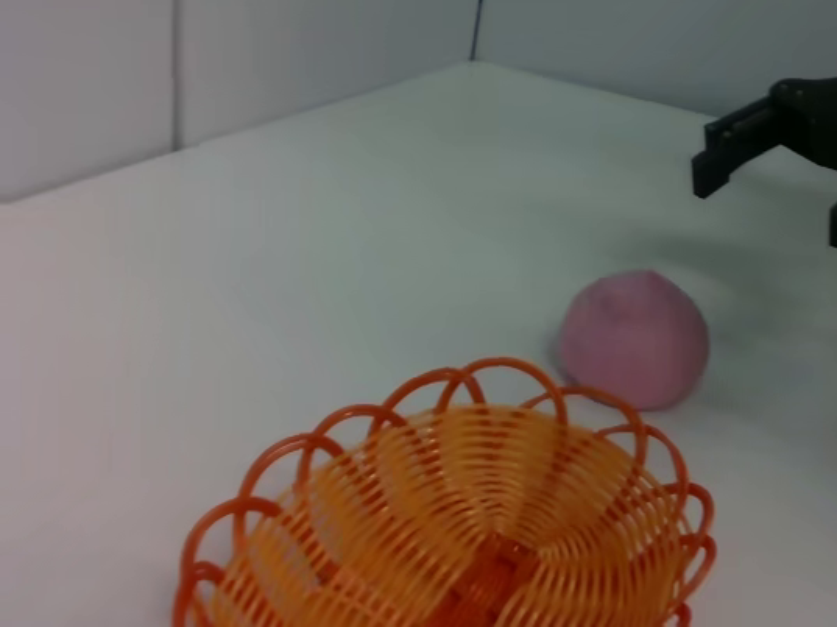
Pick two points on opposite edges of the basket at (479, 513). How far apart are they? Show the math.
Physical span ≈ 13.8 cm
Edges: (239, 492), (706, 492)
Apparent span = 706 - 239 = 467 px
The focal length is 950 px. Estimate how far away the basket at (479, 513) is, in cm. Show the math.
Distance = focal length · physical span / apparent span = 950 · 13.8 / 467 = 28.1 cm
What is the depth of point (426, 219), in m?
0.542
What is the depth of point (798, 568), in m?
0.317
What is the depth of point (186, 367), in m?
0.380
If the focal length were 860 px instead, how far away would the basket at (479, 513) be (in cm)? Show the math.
Distance = focal length · physical span / apparent span = 860 · 13.8 / 467 = 25.4 cm
